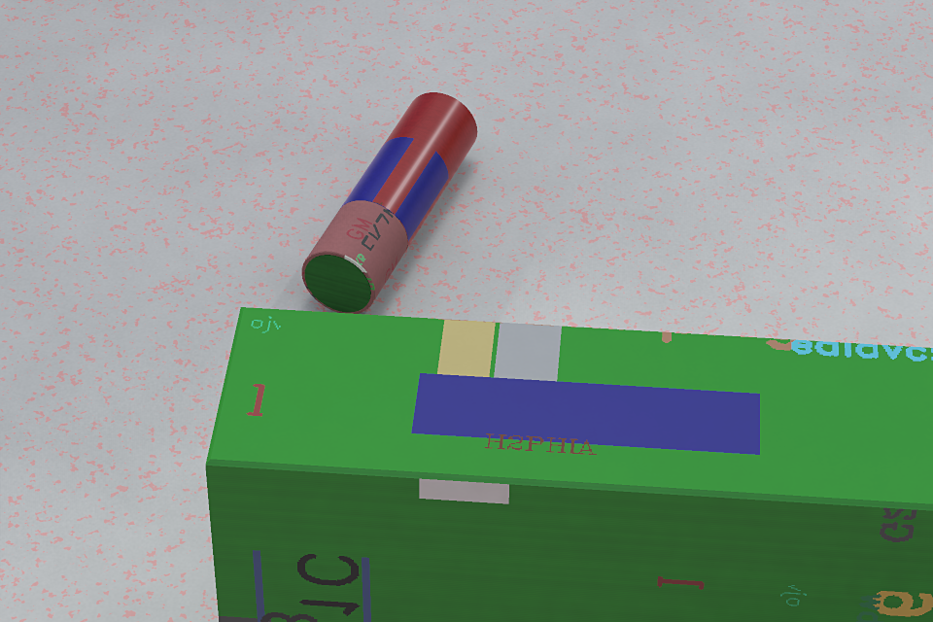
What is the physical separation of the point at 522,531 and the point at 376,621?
3.6cm

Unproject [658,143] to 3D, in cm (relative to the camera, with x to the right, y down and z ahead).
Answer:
(4.8, -4.2, 65.8)

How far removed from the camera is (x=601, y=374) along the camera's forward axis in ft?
1.538

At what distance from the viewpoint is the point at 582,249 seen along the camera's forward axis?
627 mm

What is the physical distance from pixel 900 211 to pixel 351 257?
0.451ft

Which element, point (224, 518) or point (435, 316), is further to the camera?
point (435, 316)

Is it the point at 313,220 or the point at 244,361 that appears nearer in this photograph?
the point at 244,361

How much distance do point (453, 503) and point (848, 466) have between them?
6.8 cm

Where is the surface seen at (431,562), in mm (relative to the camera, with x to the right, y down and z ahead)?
(-6, 44, 464)

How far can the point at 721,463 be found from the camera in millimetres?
452

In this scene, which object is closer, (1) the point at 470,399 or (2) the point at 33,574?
(1) the point at 470,399

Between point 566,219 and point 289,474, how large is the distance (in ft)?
0.648

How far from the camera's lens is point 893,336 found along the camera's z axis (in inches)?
23.79

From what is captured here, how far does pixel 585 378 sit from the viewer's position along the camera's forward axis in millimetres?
468

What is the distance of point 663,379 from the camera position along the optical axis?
468 mm

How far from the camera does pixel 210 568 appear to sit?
0.550 m

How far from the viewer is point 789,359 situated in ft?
1.548
